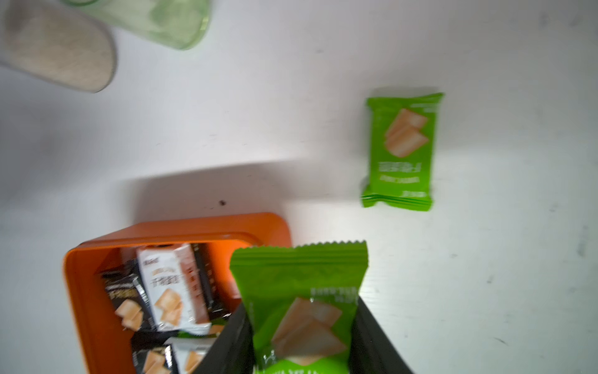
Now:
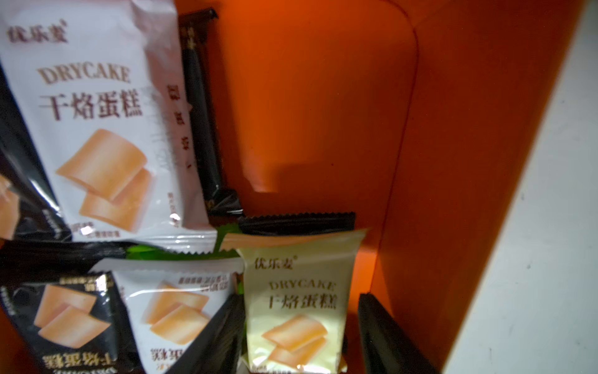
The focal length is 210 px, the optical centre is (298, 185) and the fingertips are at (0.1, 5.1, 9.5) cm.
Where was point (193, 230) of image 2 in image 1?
[199, 324]
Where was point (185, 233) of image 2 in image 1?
[197, 325]
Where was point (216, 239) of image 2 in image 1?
[210, 327]
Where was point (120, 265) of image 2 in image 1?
[175, 340]
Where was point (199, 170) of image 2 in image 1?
[203, 296]
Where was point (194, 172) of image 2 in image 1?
[200, 297]
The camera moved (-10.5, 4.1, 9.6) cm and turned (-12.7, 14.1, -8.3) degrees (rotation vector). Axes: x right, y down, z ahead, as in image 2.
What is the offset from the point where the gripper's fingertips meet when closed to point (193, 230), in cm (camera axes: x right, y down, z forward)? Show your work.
Match in image 1: (199, 324)
Lens distortion: small
Corrected for the turn = (199, 324) rotated by (12.7, -14.1, 8.3) degrees = (125, 262)
Shift in x = 125 - 193 = -68 px
Pixels from centre = 125 - 298 = -173 px
Depth = (focal length * move right - pixels from centre * move ahead) / shift = (210 * (-10.5) - (-173) * 9.6) / (-68) = (-2205 - (-1660.8)) / (-68) = -544.2 / (-68) = 8.0 cm
Right of the camera = (x - centre x) * depth / focal length = (193 - 298) * 8.0 / 210 = -4.0 cm
Down from the camera = (y - centre y) * depth / focal length = (230 - 185) * 8.0 / 210 = 1.7 cm
From the fingertips = (right, down, depth) - fingertips = (-4.0, 1.7, 8.0) - (0.1, 5.1, 9.5) = (-4.1, -3.4, -1.5) cm
Between the fingers? no
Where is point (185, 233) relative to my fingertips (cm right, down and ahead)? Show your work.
Match in image 1: (197, 325)
Lens distortion: small
Corrected for the turn = (197, 325) rotated by (12.7, -14.1, 8.3) degrees = (122, 263)
Shift in x = 122 - 185 = -63 px
Pixels from centre = 122 - 298 = -176 px
Depth = (focal length * move right - pixels from centre * move ahead) / shift = (210 * (-10.5) - (-176) * 9.6) / (-63) = (-2205 - (-1689.6)) / (-63) = -515.4 / (-63) = 8.2 cm
Right of the camera: about -4.5 cm
Down from the camera: about 1.7 cm
From the fingertips = (right, down, depth) - fingertips = (-4.5, 1.7, 8.2) - (0.1, 5.1, 9.5) = (-4.6, -3.4, -1.3) cm
Between the fingers? no
